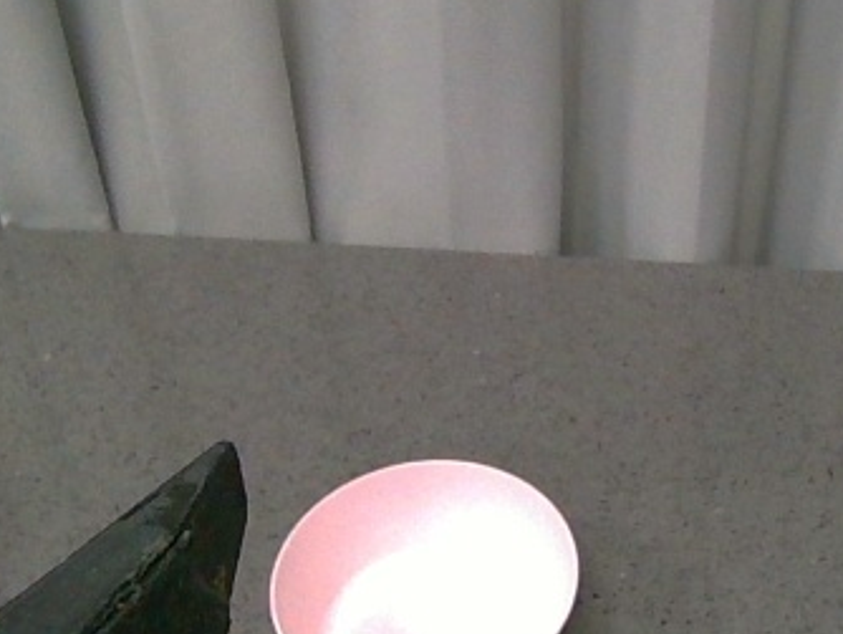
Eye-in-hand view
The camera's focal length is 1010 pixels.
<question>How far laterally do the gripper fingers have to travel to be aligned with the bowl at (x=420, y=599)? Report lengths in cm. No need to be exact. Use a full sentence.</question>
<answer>The lateral shift required before the jaws line up with the bowl at (x=420, y=599) is 7 cm left.</answer>
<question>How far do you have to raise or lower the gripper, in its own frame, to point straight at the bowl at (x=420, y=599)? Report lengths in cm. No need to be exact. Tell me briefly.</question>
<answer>You'd move 29 cm down.</answer>
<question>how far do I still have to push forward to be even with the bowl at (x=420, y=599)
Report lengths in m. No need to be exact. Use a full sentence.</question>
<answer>Measured along the approach axis, the fingertips are short of the bowl at (x=420, y=599) by 0.23 m.</answer>
